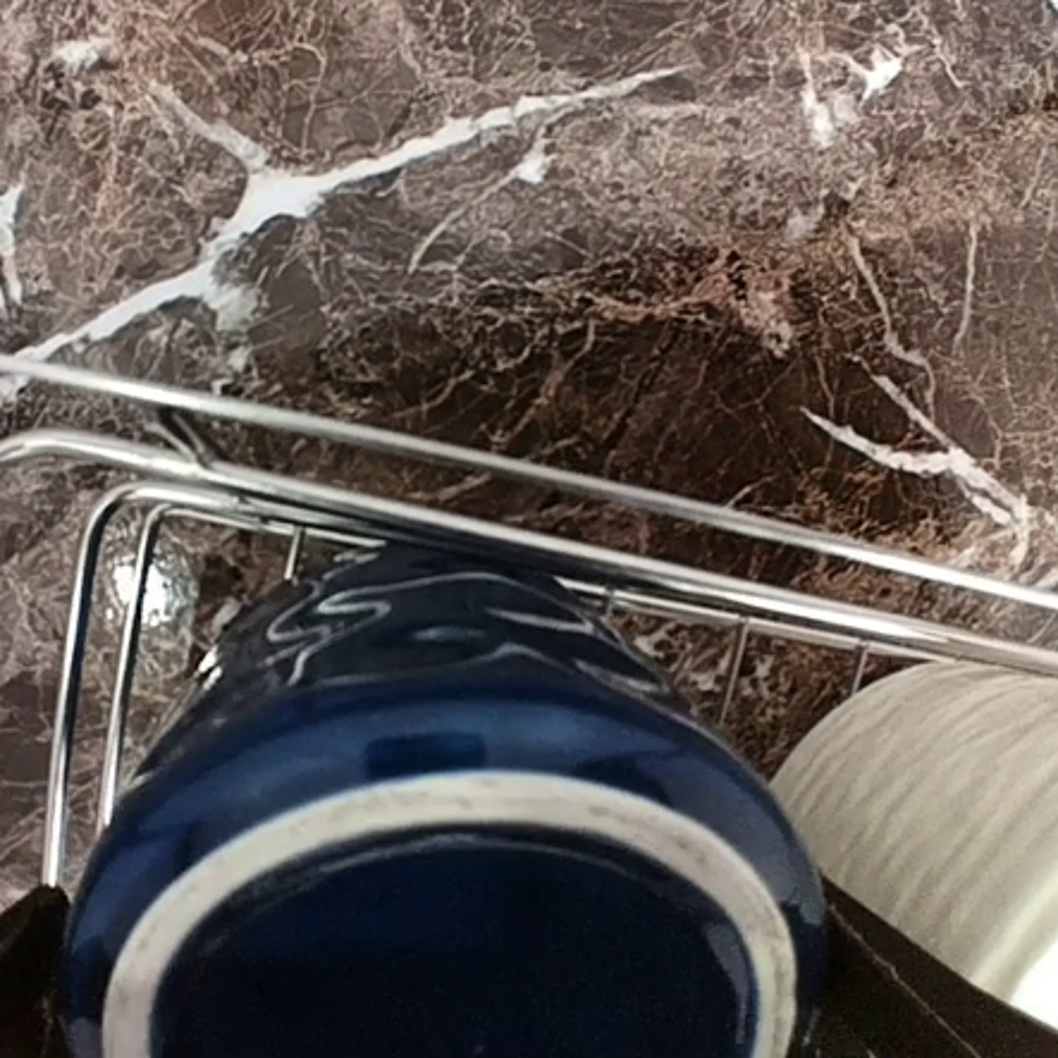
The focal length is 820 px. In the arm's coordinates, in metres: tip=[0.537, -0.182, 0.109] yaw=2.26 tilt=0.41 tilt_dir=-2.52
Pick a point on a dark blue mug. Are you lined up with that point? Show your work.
Dark blue mug: pixel (421, 839)
Going straight down, the gripper lands at: (415, 740)
Error right in the image ≈ -0.001 m
Error up in the image ≈ 0.027 m (measured parallel to the ground, though from here the point appears below the landing spot)
Image right, in the arm's axes = (cos(yaw), sin(yaw)) = (cos(2.26), sin(2.26)) = (-0.636, 0.772)
Image up, in the arm's axes = (-sin(yaw), cos(yaw)) = (-0.772, -0.636)
Move = error right × image right + error up × image up = -0.001 × (-0.636, 0.772) + 0.027 × (-0.772, -0.636) = (-0.020, -0.018) m
Target = tip + move = (0.537, -0.182) + (-0.020, -0.018) = (0.517, -0.200) m
Distance to move = √((-0.020)² + (-0.018)²) = 0.027 m
Lined up (within 0.02 m)? 0.027 ≥ 0.02, so no
